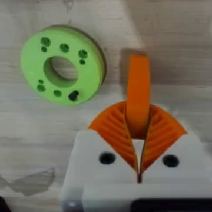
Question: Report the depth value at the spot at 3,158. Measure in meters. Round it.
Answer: 0.36 m

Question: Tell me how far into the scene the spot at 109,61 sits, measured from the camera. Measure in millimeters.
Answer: 230 mm

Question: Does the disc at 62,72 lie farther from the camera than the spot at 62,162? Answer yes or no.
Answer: no

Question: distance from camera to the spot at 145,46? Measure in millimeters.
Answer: 212 mm

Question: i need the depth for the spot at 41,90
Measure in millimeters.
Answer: 245 mm

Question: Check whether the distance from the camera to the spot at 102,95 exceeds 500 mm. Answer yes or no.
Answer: no

